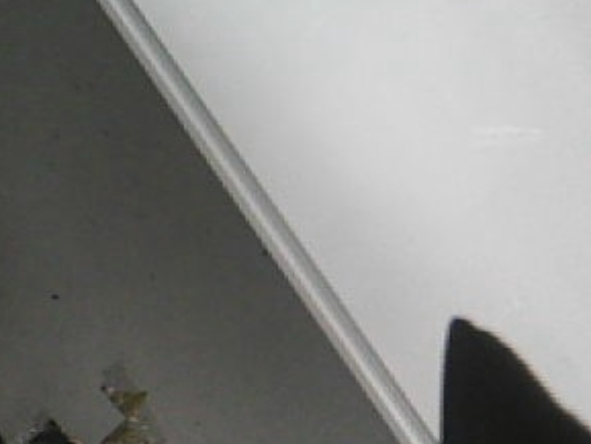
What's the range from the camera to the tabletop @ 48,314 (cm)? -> 97.0
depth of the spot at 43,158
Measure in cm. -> 98.3
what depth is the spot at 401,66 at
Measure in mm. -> 368
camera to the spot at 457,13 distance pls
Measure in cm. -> 34.5
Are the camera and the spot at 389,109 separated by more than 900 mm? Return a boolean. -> false
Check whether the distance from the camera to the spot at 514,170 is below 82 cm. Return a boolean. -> true
